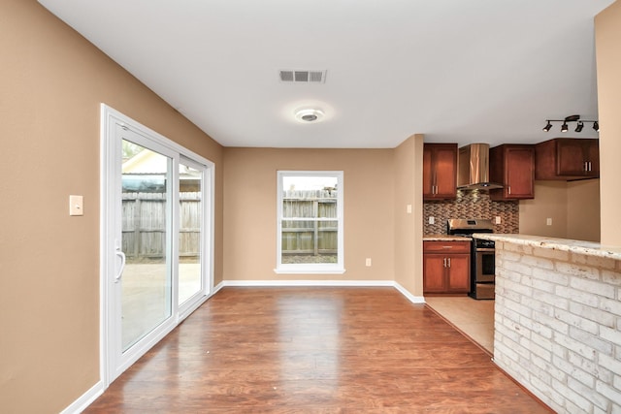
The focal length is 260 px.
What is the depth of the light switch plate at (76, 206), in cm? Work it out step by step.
Endpoints: (76, 195), (76, 216)
Actual span ≈ 13.3 cm
Span in the image = 216 − 195 = 21 px
Distance from the camera = focal length × actual span ÷ span in the image = 260 × 13.3 ÷ 21 = 164.7 cm
